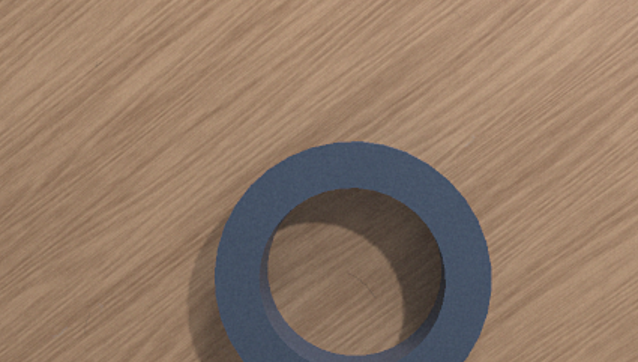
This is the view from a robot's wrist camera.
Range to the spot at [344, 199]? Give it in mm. 337 mm
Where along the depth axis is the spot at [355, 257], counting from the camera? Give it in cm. 33.9 cm
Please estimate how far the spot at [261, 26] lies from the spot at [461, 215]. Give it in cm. 11.7 cm
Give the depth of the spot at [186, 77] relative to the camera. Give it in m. 0.340 m
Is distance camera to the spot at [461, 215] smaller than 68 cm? Yes
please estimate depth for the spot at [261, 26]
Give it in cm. 33.6 cm
